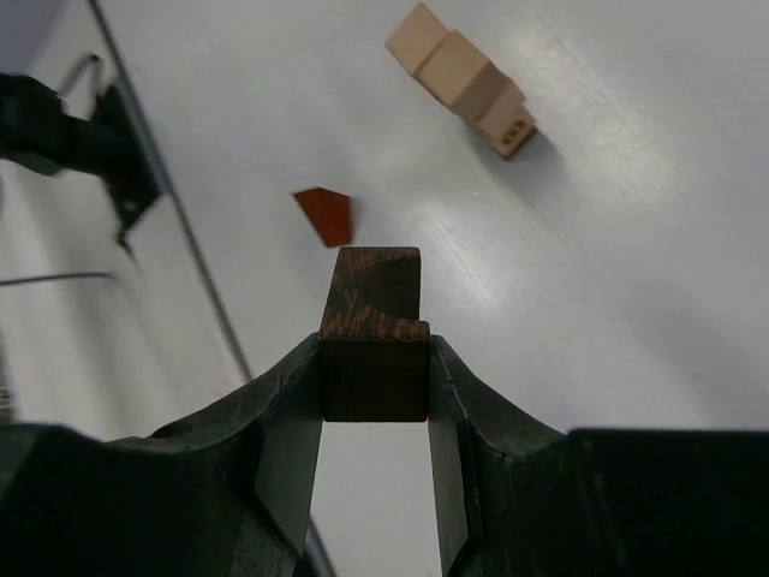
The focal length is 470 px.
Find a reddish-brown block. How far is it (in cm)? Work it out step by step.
Location: (327, 209)
Endpoints: (313, 224), (349, 201)
Size in the image = sqrt((349 - 313)**2 + (224 - 201)**2) = 43 px
Real size ~ 3.7 cm
Depth = focal length * real size / size in the image = 470 * 3.7 / 43 = 40.4 cm
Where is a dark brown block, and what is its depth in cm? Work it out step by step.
Location: (375, 339)
Endpoints: (320, 334), (429, 334)
Size in the image = 429 - 320 = 109 px
Real size ~ 2.9 cm
Depth = focal length * real size / size in the image = 470 * 2.9 / 109 = 12.5 cm
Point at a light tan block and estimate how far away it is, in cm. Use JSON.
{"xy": [421, 35], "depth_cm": 25.3}
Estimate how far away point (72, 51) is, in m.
0.623
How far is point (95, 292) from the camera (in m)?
0.593
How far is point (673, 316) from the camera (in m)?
0.281
